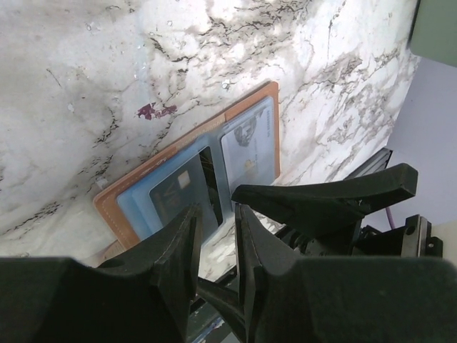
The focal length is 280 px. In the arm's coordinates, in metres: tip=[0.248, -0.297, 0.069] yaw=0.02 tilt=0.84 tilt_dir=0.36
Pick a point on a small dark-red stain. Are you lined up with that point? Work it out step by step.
Small dark-red stain: pixel (153, 110)
Going straight down, the gripper lands at: (165, 175)
Gap right in the picture ≈ 0.004 m
Gap up in the picture ≈ 0.040 m
Picture right, in the arm's axes = (cos(yaw), sin(yaw)) = (cos(0.02), sin(0.02)) = (1.000, 0.020)
Picture up, in the arm's axes = (-sin(yaw), cos(yaw)) = (-0.020, 1.000)
Move = gap right · picture right + gap up · picture up = 0.004 · (1.000, 0.020) + 0.040 · (-0.020, 1.000) = (0.003, 0.040) m
Target = tip + move = (0.248, -0.297) + (0.003, 0.040) = (0.251, -0.257) m
Length of the move = √(0.003² + 0.040²) = 0.040 m
Lined up (within 0.02 m)? 0.040 ≥ 0.02, so no
